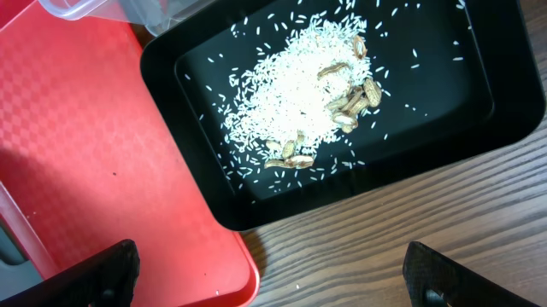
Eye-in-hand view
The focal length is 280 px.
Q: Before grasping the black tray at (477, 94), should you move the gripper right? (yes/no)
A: Yes
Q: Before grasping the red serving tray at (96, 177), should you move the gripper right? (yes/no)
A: No
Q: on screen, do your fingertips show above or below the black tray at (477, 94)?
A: Below
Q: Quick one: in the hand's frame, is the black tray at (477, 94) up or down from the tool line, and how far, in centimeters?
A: 2.1 up
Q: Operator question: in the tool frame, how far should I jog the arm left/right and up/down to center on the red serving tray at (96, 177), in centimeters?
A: 20.8 left; 9.1 down
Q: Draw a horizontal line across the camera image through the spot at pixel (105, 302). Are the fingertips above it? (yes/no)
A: Yes
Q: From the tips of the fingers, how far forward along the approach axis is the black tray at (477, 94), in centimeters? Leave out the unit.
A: 15.6
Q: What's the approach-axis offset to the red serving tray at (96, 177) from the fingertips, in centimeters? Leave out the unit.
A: 21.1
